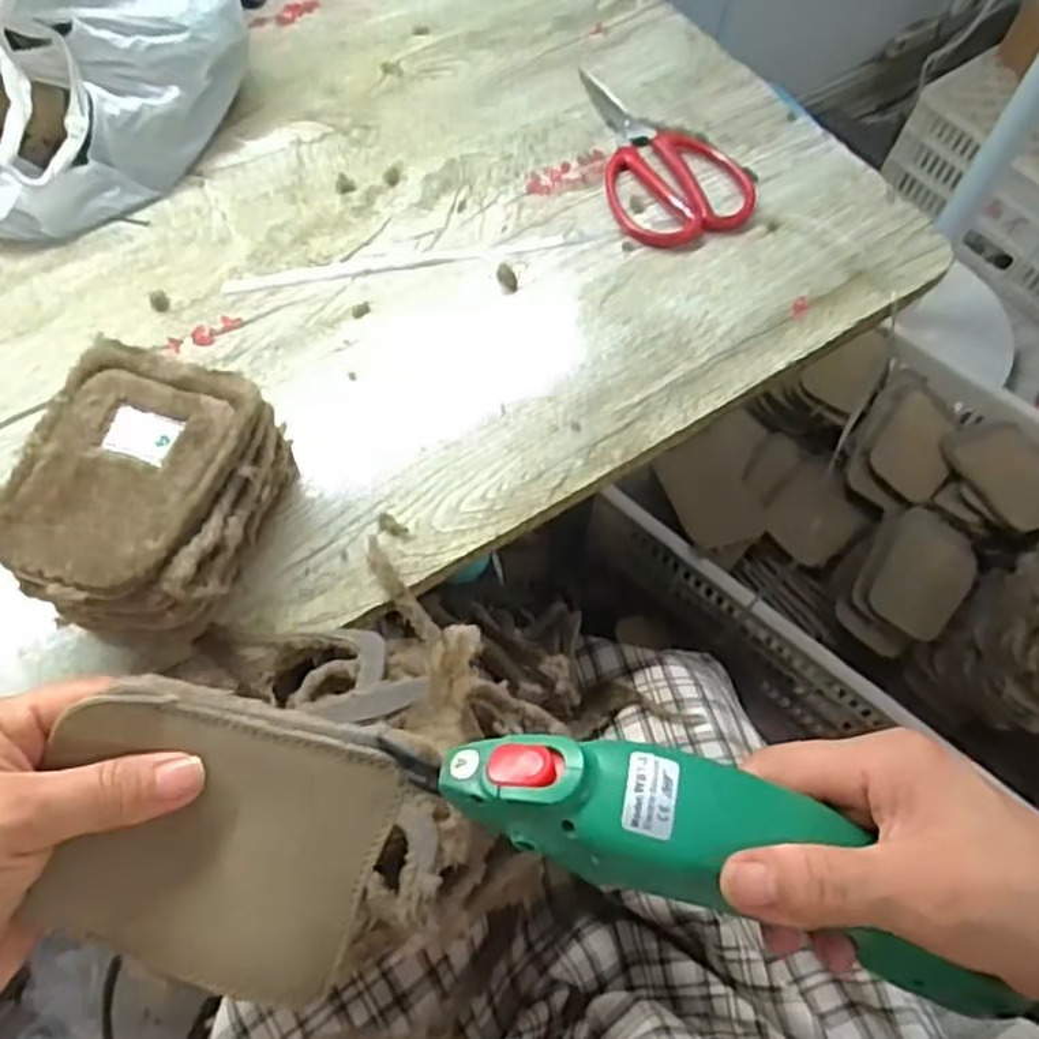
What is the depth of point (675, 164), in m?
0.592
